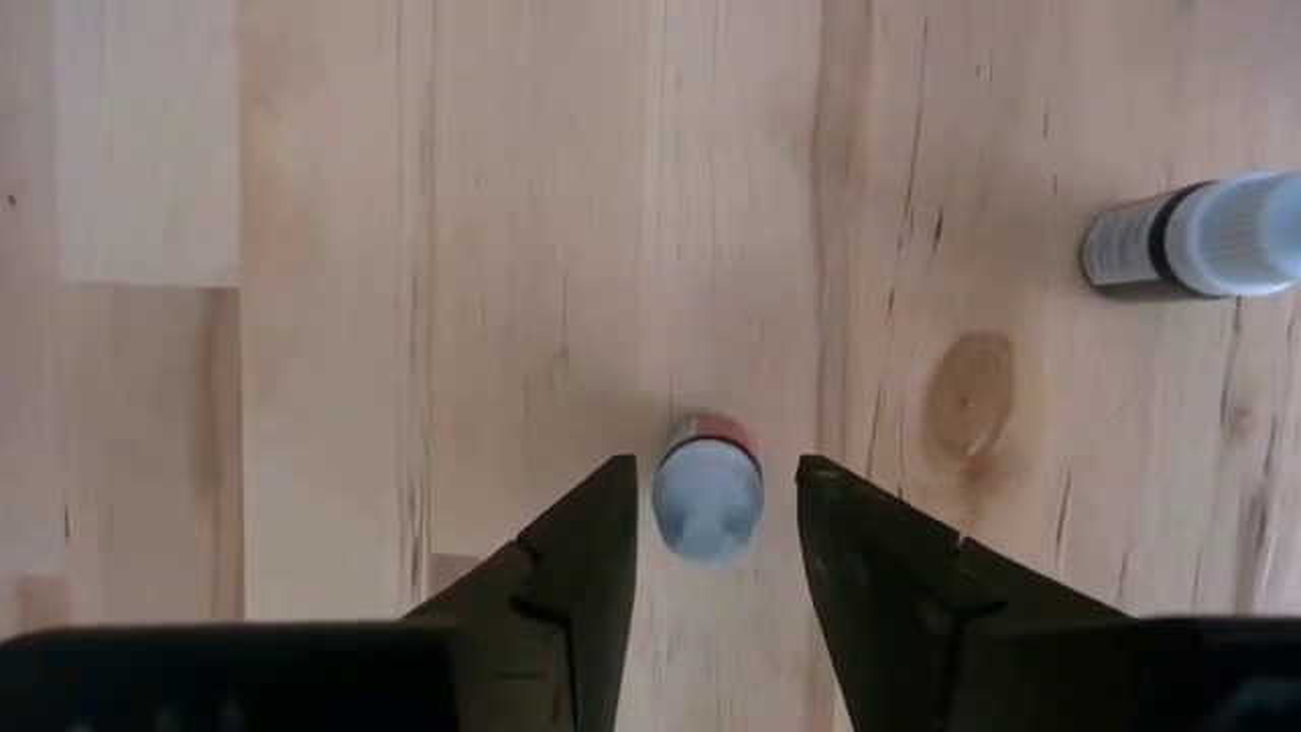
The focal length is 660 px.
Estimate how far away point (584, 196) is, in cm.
13.5
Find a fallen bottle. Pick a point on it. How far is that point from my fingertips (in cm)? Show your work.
Where the fingertips would meet: at (725, 480), depth ≈ 10.9 cm
Fallen bottle: at (1200, 232), depth ≈ 9.5 cm
Ahead = object depth − fingertip depth = 9.5 − 10.9 = -1.4 cm
Right of the fingertips ≈ 6.8 cm
Down from the fingertips ≈ -3.8 cm
Total distance = √(ahead² + right² + down²) = √((-1.4)² + 6.8² + (-3.8)²) = 7.9 cm
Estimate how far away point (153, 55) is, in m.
0.143
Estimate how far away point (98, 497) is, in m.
0.151
